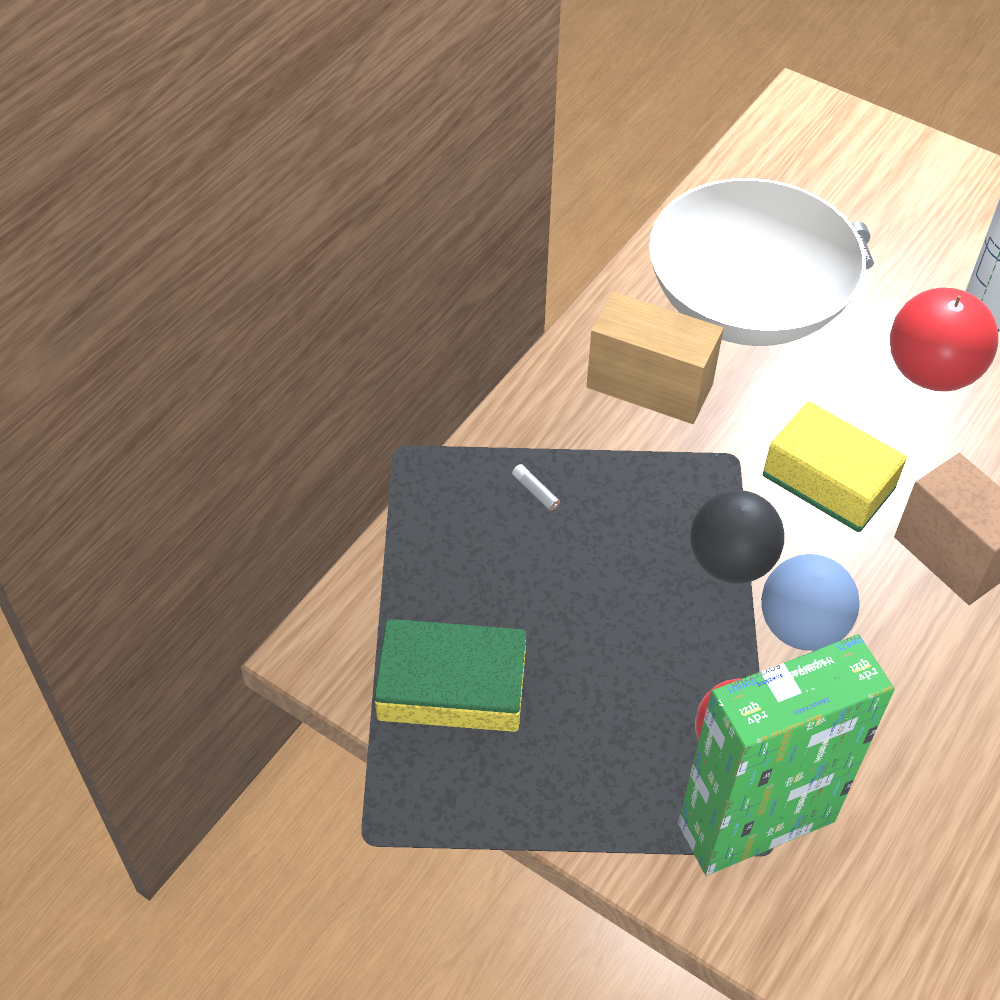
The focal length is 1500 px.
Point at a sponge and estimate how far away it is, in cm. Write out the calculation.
Pixel: (450, 675)
Endpoints: (378, 669), (522, 680)
Span in pixels = sqrt((522 - 378)^2 + (680 - 669)^2) = 144 px
True span ≈ 9.6 cm
Depth = focal length * true span / span in pixels = 1500 * 9.6 / 144 = 100.0 cm
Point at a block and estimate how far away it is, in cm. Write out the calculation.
Pixel: (653, 357)
Endpoints: (591, 336), (713, 377)
Span in pixels = sqrt((713 - 591)^2 + (377 - 336)^2) = 129 px
True span ≈ 10.0 cm
Depth = focal length * true span / span in pixels = 1500 * 10.0 / 129 = 116.3 cm
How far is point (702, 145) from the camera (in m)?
2.559
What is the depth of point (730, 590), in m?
1.082
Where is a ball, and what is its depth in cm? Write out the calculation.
Pixel: (737, 536)
Endpoints: (704, 503), (770, 569)
Span in pixels = sqrt((770 - 704)^2 + (569 - 503)^2) = 93 px
True span ≈ 6.5 cm
Depth = focal length * true span / span in pixels = 1500 * 6.5 / 93 = 104.8 cm
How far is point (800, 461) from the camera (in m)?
1.105
